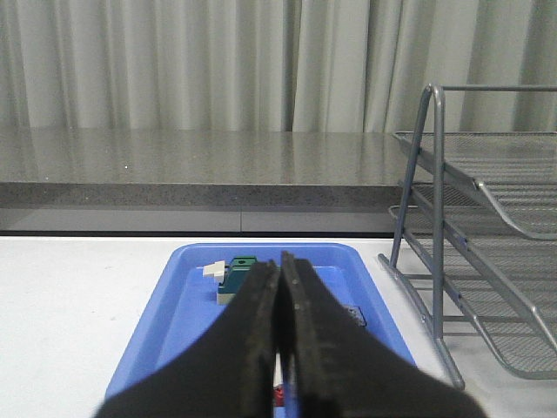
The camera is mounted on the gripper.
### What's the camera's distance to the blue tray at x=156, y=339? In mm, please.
434 millimeters

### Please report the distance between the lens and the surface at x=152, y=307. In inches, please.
18.2 inches

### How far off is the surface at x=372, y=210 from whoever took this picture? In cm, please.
72.9 centimeters

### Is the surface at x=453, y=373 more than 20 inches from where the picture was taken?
nope

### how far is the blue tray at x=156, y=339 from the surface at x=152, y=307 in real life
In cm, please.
3.9 centimeters

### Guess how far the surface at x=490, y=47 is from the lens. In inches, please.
49.1 inches

